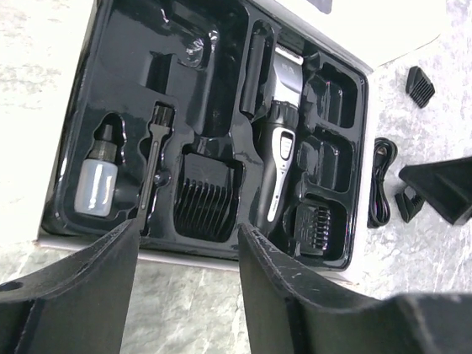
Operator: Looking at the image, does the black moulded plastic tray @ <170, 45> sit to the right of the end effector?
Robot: Nope
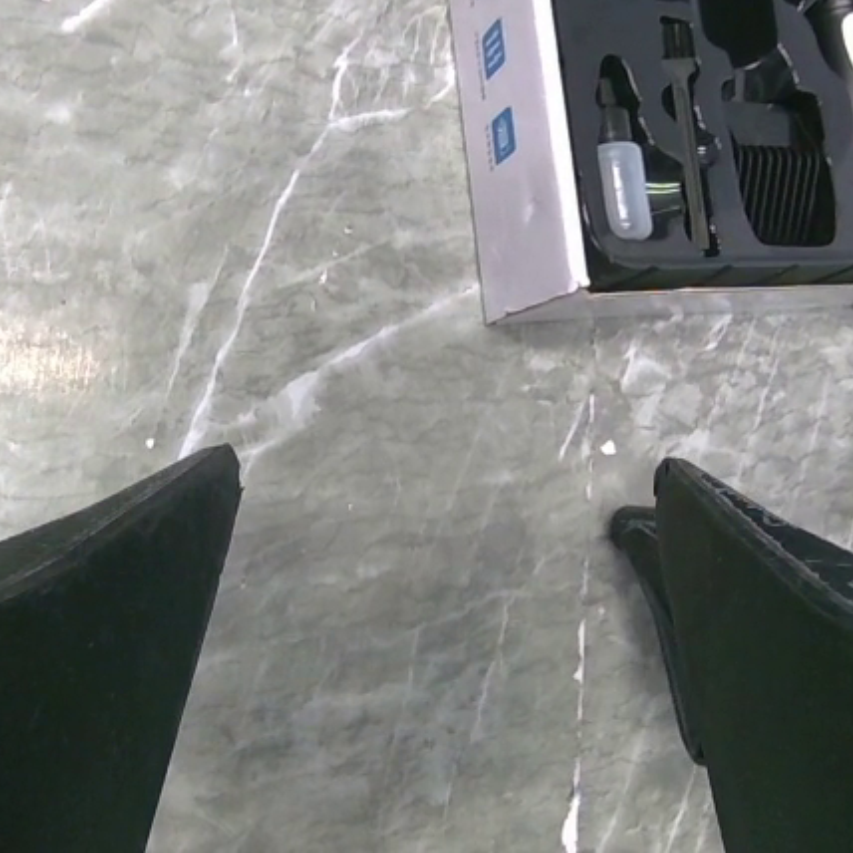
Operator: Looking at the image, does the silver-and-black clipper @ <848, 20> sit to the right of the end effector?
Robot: Yep
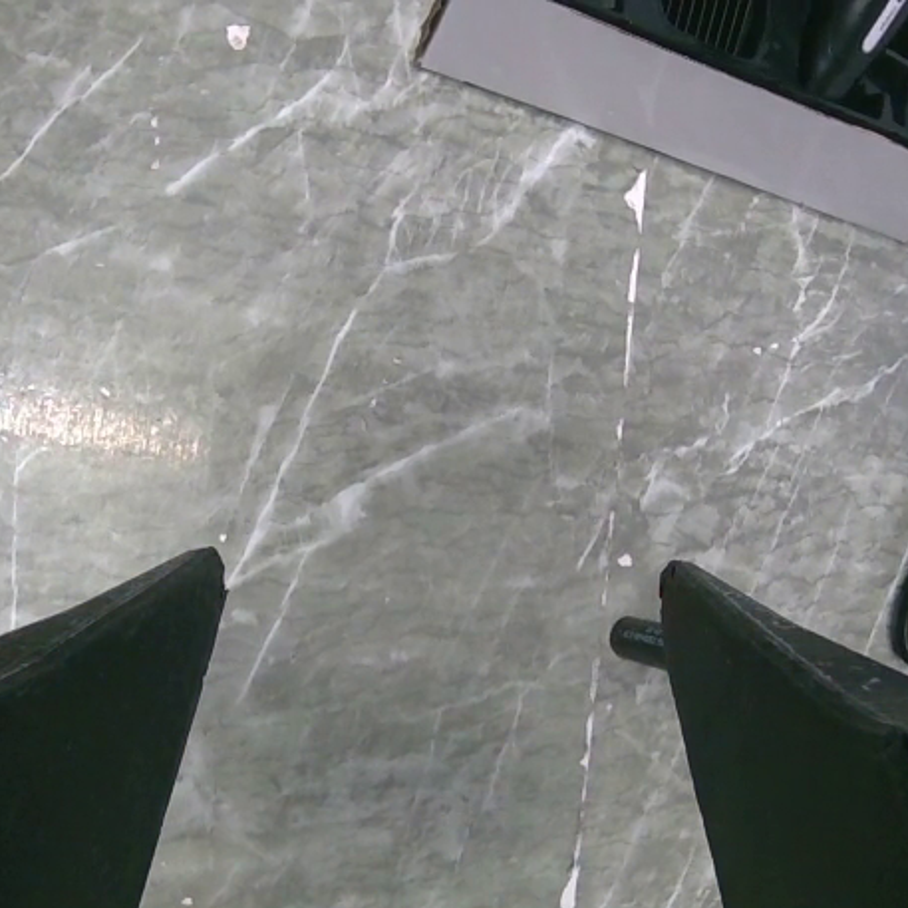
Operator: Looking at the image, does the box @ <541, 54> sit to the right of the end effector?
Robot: Yep
